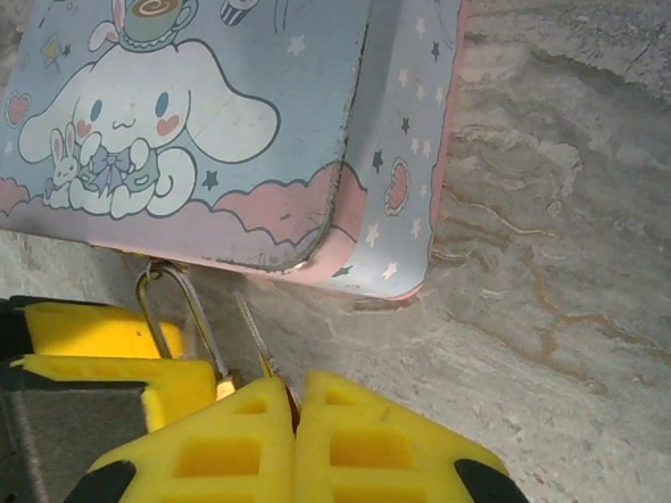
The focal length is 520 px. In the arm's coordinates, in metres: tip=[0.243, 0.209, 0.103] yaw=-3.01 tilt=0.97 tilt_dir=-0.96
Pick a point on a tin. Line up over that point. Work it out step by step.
Tin: pixel (222, 90)
Spot straight below the gripper: (450, 407)
Error right in the picture ~ -0.027 m
Error up in the picture ~ 0.084 m
Picture right, in the arm's axes = (cos(yaw), sin(yaw)) = (cos(-3.01), sin(-3.01)) = (-0.991, -0.131)
Picture up, in the arm's axes = (-sin(yaw), cos(yaw)) = (0.131, -0.991)
Move = error right * picture right + error up * picture up = -0.027 * (-0.991, -0.131) + 0.084 * (0.131, -0.991) = (0.038, -0.080) m
New position = tip + move = (0.243, 0.209) + (0.038, -0.080) = (0.281, 0.129) m
Length of the move = sqrt(0.038**2 + (-0.080)**2) = 0.089 m
Lined up before moving (within 0.02 m)? 0.089 >= 0.02, so no
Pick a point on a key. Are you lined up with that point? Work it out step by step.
Key: pixel (261, 347)
Spot straight below the gripper: (450, 407)
Error right in the picture ~ -0.067 m
Error up in the picture ~ 0.024 m
Picture right, in the arm's axes = (cos(yaw), sin(yaw)) = (cos(-3.01), sin(-3.01)) = (-0.991, -0.131)
Picture up, in the arm's axes = (-sin(yaw), cos(yaw)) = (0.131, -0.991)
Move = error right * picture right + error up * picture up = -0.067 * (-0.991, -0.131) + 0.024 * (0.131, -0.991) = (0.070, -0.015) m
New position = tip + move = (0.243, 0.209) + (0.070, -0.015) = (0.313, 0.194) m
Length of the move = sqrt(0.070**2 + (-0.015)**2) = 0.072 m
Lined up (within 0.02 m)? 0.072 >= 0.02, so no
